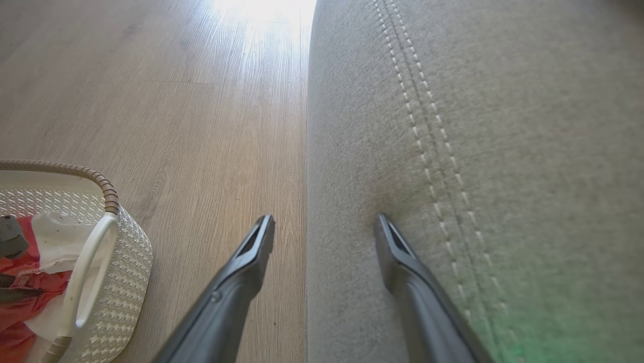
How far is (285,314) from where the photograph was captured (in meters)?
0.353

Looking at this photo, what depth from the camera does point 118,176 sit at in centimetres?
44.4

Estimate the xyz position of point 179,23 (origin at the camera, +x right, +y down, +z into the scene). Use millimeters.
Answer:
(-419, -466, 719)

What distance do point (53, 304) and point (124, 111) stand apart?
1.266 ft

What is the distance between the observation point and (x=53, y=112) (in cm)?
51.3

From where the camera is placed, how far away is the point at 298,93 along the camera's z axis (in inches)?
23.87

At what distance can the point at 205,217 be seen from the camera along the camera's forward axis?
0.418m

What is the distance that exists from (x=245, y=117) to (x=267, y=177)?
165 mm

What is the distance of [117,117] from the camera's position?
1.690ft

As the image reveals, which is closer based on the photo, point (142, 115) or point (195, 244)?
point (195, 244)

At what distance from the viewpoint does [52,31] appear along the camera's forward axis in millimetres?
668

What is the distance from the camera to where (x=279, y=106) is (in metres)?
0.576

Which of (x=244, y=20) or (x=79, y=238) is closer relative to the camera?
(x=79, y=238)

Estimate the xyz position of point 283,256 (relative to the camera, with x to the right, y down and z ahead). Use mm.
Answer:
(-60, 118, 395)

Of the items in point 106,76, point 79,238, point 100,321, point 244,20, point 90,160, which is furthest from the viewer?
point 244,20

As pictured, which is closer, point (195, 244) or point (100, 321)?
point (100, 321)

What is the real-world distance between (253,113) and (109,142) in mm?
287

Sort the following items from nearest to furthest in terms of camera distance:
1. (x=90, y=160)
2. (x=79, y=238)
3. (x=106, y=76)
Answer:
(x=79, y=238), (x=90, y=160), (x=106, y=76)

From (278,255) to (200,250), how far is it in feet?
0.402

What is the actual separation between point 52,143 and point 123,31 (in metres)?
0.411

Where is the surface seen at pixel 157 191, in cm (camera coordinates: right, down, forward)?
(-28.8, 1.8, 43.4)

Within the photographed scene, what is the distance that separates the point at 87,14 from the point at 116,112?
0.494 metres

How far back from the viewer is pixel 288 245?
405 mm
